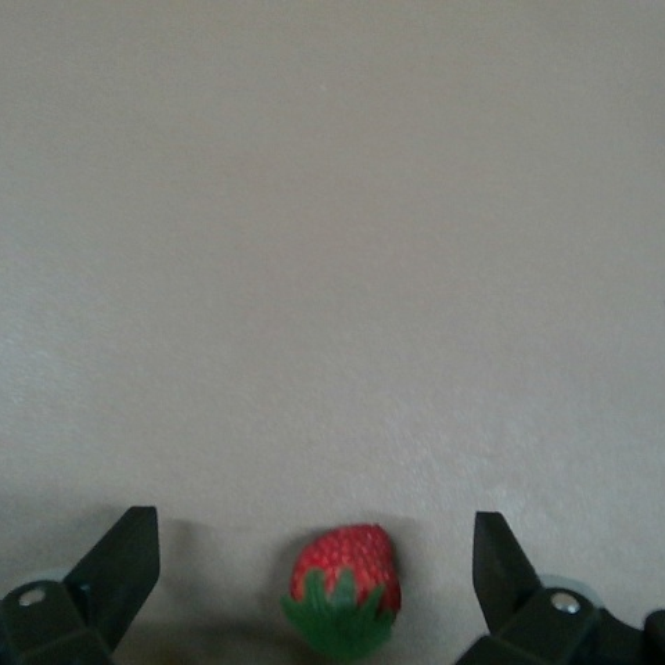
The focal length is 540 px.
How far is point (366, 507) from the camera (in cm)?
16.9
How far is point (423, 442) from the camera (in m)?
0.18
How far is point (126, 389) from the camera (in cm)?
16.5
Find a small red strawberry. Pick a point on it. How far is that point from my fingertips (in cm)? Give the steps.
Where the fingertips would meet: pixel (317, 541), depth ~ 16.4 cm
Small red strawberry: pixel (344, 601), depth ~ 14.4 cm
Forward = object depth - fingertip depth = 14.4 - 16.4 = -2.0 cm
Right of the fingertips ~ 0.9 cm
Down from the fingertips ~ 0.9 cm
Straight-line distance = sqrt(forward**2 + right**2 + down**2) = sqrt((-2.0)**2 + 0.9**2 + 0.9**2) = 2.4 cm
